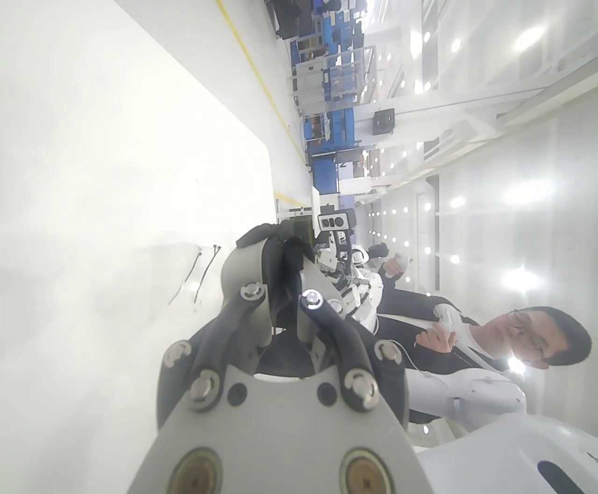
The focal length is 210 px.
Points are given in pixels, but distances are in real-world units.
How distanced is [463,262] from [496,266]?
2.392 ft

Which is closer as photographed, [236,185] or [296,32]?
[236,185]

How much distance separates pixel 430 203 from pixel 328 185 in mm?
3031

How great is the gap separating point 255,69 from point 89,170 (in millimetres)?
3134

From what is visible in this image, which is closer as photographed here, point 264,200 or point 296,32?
point 264,200

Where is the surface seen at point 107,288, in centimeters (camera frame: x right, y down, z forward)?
(-18.3, 4.4, 21.2)

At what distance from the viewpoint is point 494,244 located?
15.892 ft

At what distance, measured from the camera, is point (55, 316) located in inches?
6.77

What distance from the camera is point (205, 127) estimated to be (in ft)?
1.296

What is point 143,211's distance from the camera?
257mm

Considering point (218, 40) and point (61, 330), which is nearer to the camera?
point (61, 330)

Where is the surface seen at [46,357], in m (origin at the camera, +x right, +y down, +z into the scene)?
(-0.191, 0.088, 0.165)

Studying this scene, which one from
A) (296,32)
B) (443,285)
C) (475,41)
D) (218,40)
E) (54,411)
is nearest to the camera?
(54,411)

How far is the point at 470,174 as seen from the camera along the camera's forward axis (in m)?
5.307

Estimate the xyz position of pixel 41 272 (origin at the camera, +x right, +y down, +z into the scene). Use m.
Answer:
(-0.196, 0.022, 0.166)

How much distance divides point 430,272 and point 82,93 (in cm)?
749.5

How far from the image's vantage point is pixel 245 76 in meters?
2.274

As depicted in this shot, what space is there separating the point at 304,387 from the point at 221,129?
510 millimetres

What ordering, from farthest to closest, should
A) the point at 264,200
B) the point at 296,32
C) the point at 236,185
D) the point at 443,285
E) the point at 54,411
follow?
the point at 443,285 → the point at 296,32 → the point at 264,200 → the point at 236,185 → the point at 54,411

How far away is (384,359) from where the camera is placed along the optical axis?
0.069 m

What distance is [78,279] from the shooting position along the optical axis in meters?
0.189

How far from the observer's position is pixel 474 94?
4.679m

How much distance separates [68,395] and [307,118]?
6.125 metres
